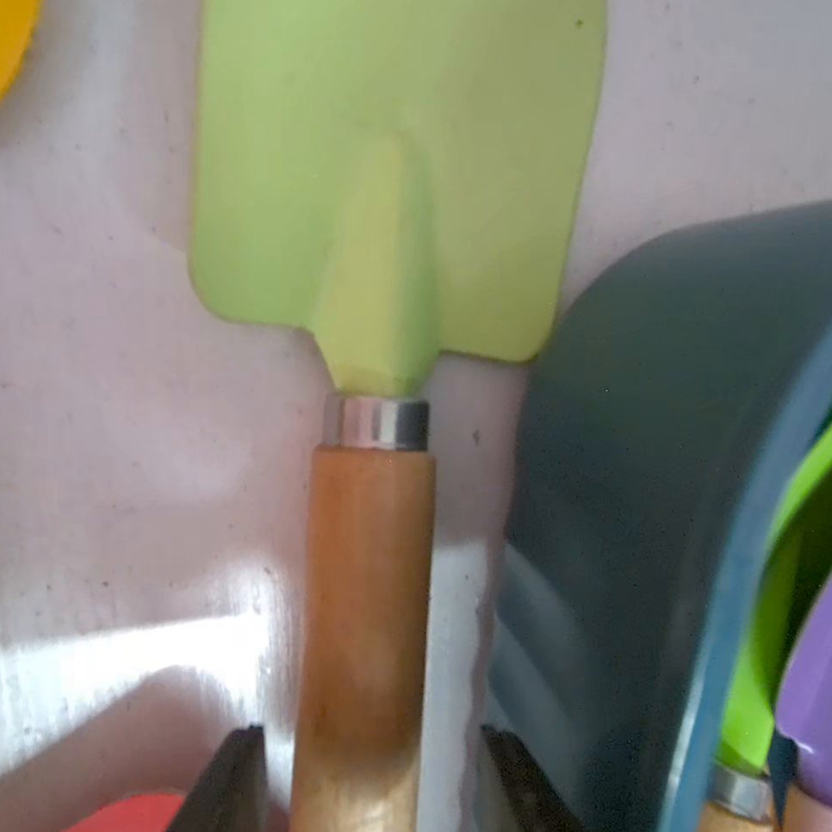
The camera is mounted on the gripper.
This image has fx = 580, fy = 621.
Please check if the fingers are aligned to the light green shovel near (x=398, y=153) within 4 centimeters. no
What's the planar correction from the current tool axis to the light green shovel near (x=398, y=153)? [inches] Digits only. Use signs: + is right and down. (0.2, -3.3)
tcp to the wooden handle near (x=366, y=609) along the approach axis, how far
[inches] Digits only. 0.5
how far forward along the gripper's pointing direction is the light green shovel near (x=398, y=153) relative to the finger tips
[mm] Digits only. 51
